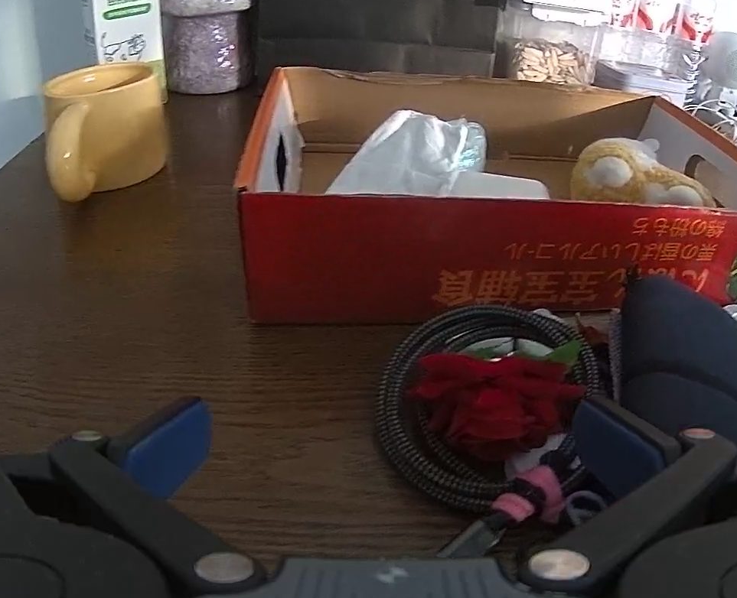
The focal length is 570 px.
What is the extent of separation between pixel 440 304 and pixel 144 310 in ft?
0.496

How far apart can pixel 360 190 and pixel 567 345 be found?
16.6 cm

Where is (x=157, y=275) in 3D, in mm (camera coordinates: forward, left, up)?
(308, 120, 12)

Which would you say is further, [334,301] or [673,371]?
[334,301]

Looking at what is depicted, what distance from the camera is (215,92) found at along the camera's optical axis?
1.963 ft

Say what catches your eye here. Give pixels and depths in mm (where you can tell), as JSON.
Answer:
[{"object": "red cardboard box", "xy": [474, 263], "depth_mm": 258}, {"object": "red artificial rose", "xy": [494, 401], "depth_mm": 191}, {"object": "dark blue pouch", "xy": [685, 355], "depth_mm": 195}, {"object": "coiled braided cable", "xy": [395, 407]}, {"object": "yellow mug", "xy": [103, 129], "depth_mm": 359}]

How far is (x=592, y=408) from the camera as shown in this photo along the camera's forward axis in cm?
12.4

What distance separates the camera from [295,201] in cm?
23.2

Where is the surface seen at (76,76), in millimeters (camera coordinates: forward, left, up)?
(398, 241, 177)

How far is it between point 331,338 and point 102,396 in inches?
4.35

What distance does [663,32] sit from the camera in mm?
605

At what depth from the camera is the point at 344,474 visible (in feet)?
0.684

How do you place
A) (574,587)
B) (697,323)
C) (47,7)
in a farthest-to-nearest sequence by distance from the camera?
(47,7) > (697,323) > (574,587)

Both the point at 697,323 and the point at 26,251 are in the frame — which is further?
the point at 26,251

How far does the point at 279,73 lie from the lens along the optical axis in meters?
0.392

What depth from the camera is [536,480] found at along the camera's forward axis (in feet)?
0.585

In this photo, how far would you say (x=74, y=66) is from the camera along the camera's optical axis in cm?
67.1

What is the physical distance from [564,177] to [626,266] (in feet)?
0.655
